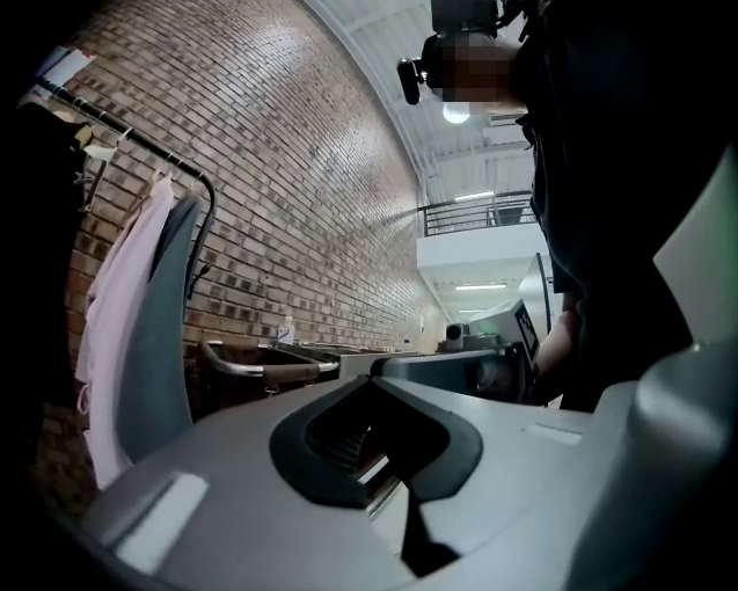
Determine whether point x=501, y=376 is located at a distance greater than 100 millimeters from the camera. yes
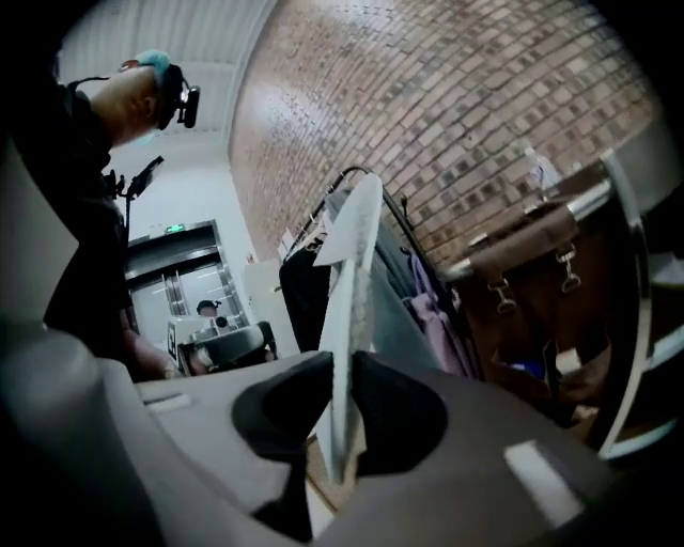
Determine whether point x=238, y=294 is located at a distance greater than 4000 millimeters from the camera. no
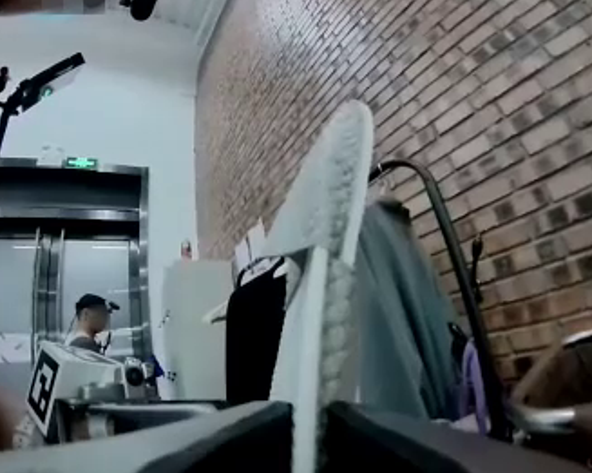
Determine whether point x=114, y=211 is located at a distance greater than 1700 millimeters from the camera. yes
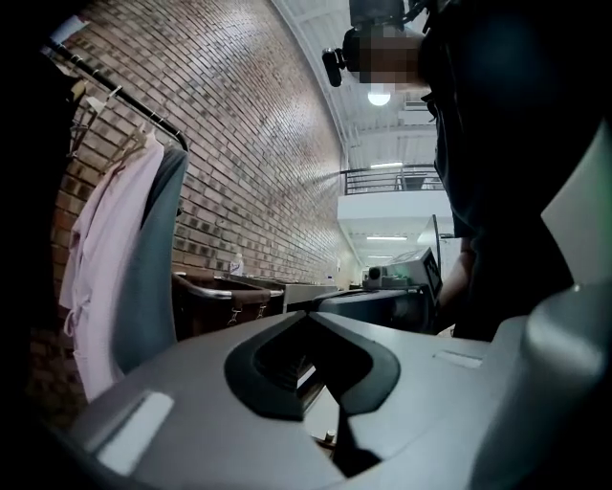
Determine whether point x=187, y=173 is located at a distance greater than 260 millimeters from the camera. yes
